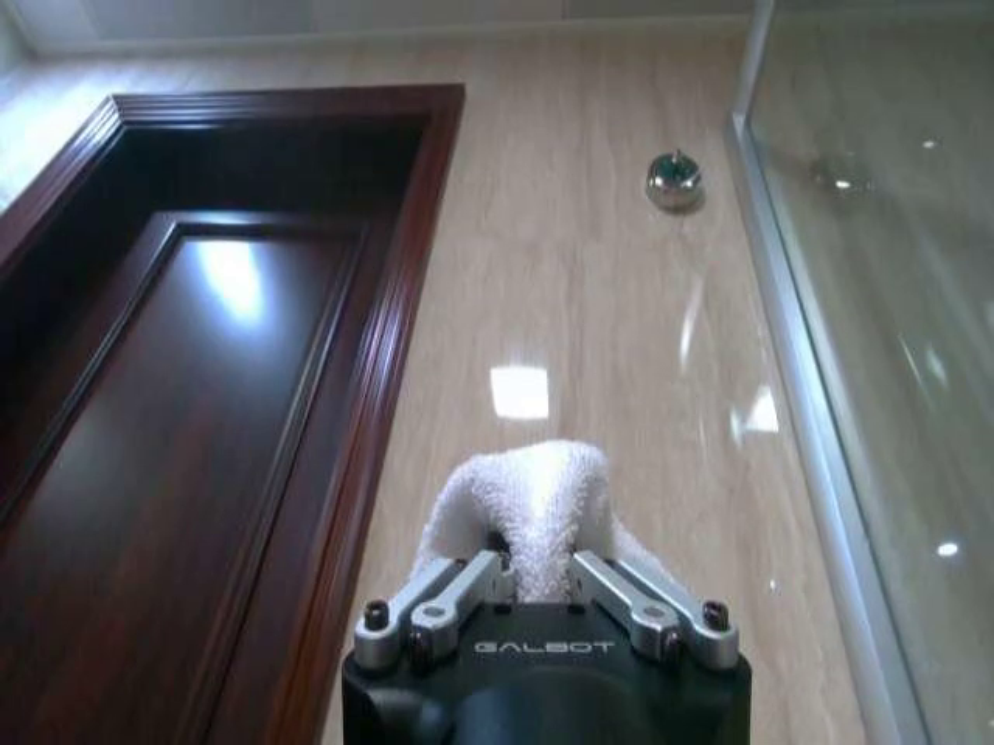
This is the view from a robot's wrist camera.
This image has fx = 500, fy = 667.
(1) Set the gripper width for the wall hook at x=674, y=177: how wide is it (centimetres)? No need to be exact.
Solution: Edge to edge, the wall hook at x=674, y=177 spans 9 centimetres.
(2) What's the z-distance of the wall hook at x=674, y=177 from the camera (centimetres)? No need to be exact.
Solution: The wall hook at x=674, y=177 is at a depth of 83 centimetres.
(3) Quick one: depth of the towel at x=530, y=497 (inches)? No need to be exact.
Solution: The camera is separated from the towel at x=530, y=497 by 8 inches.
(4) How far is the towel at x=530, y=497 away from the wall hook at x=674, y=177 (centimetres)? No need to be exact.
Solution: Going straight from the towel at x=530, y=497 to the wall hook at x=674, y=177 covers 75 centimetres.
